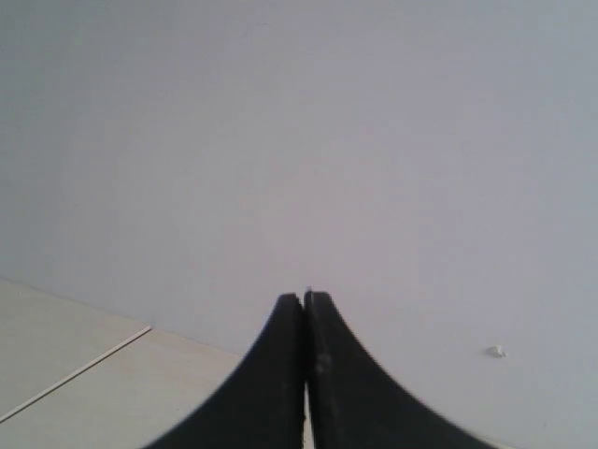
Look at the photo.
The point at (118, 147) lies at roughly 0.726 m from the camera.
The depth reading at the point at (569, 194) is 0.578 m.
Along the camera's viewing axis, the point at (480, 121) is 0.589 m out.
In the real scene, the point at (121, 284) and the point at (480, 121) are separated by 0.604 m, point to point.
